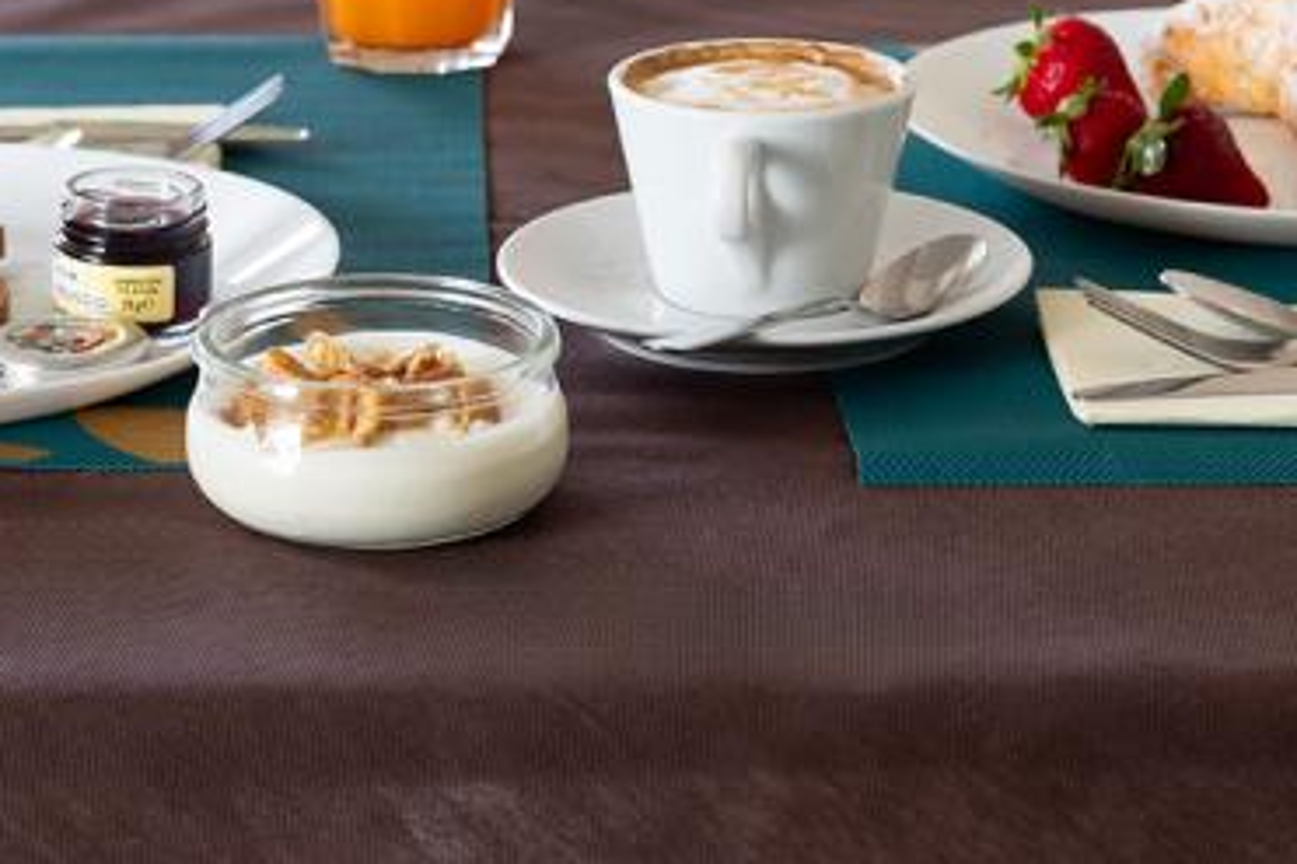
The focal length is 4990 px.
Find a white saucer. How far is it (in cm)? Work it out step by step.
Pixel: (624, 299)
Opposite edges: (505, 285), (1015, 292)
Size in pixels = sqrt((1015 - 505)**2 + (292 - 285)**2) = 510 px
Physical size ~ 13.9 cm
Distance from the camera = focal length * physical size / size in pixels = 4990 * 13.9 / 510 = 136.0 cm
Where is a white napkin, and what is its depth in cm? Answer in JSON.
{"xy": [1144, 358], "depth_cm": 132.7}
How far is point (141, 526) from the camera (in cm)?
123.0
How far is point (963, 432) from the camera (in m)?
1.284
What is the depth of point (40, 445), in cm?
127.6
